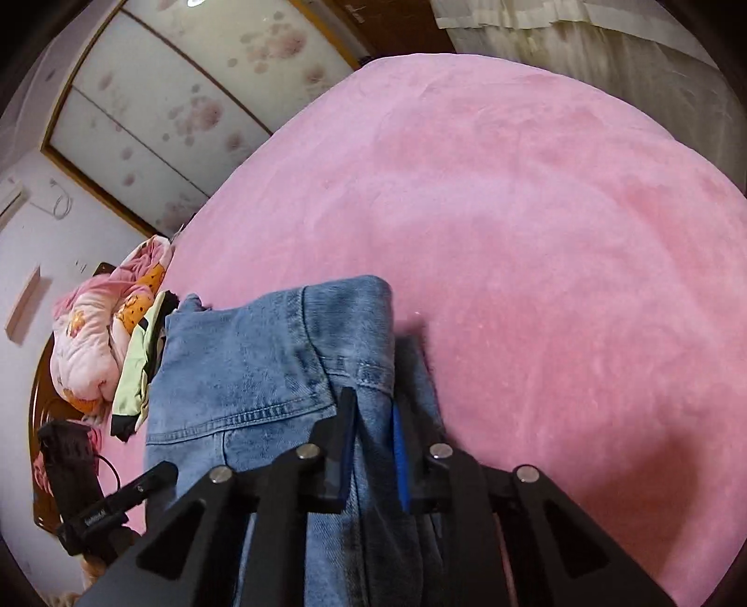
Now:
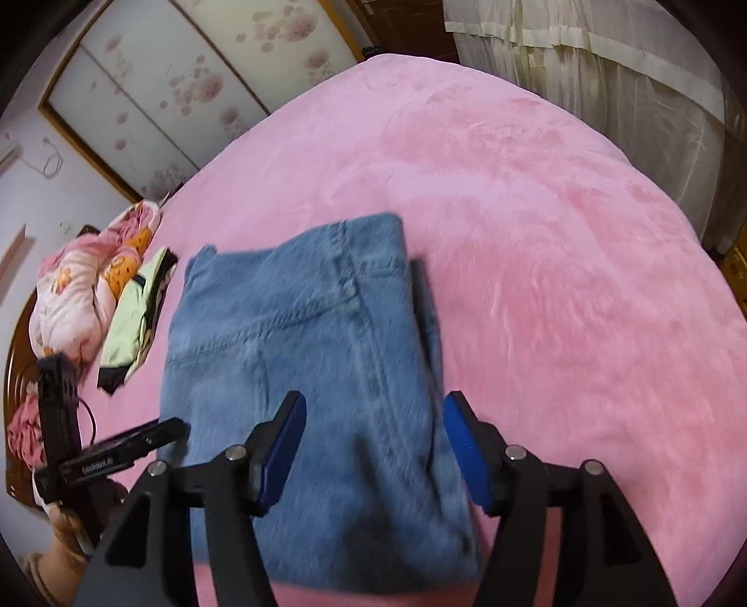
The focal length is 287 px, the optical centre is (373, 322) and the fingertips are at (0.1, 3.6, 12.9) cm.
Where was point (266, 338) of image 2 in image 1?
[231, 437]
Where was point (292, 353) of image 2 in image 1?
[260, 460]
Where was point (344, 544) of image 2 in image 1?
out of view
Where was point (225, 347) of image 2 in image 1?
[196, 437]
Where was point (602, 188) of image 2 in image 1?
[668, 183]
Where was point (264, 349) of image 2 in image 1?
[230, 450]
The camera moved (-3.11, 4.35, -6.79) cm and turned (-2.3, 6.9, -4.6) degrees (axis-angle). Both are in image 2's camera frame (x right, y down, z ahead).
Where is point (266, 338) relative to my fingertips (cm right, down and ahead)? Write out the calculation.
Match in image 1: (231, 437)
Lens distortion: too large to triangulate
Depth ≈ 20.9 cm
Right of the camera ≈ -8.2 cm
Down from the camera ≈ 1.2 cm
From the fingertips = (right, down, depth) - fingertips = (-8.2, 1.2, 20.9) - (0.1, 3.6, 12.9) = (-8.3, -2.4, 8.0) cm
Between the fingers? no
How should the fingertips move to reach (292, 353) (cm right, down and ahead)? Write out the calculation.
Match in image 1: (260, 460)
Lens distortion: too large to triangulate
Depth ≈ 19.8 cm
Right of the camera ≈ -5.8 cm
Down from the camera ≈ 2.2 cm
From the fingertips = (right, down, depth) - fingertips = (-5.8, 2.2, 19.8) - (0.1, 3.6, 12.9) = (-5.9, -1.4, 6.9) cm
Between the fingers? no
